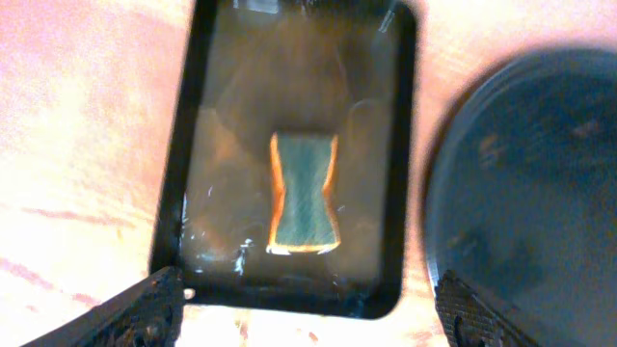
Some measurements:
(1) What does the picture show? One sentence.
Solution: A blurry view of a dark rectangular tray holding a small dark green item, beside a dark rounded object on a pale pinkish surface, with gripper tips at the bottom edge.
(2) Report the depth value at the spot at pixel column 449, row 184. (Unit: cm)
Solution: The spot at pixel column 449, row 184 appears at a camera distance of 28.5 centimeters.
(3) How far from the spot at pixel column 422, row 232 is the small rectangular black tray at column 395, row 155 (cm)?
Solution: As the crow flies, the small rectangular black tray at column 395, row 155 to the spot at pixel column 422, row 232 is 7.4 centimeters.
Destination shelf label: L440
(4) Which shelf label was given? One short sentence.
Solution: The shelf label given is L440.
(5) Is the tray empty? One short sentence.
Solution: No, the tray has a small item in it.
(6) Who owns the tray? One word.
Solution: Unknown
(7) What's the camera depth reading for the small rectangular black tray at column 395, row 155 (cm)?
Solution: Relative to the camera, the small rectangular black tray at column 395, row 155 sits at a depth of 27.9 centimeters.
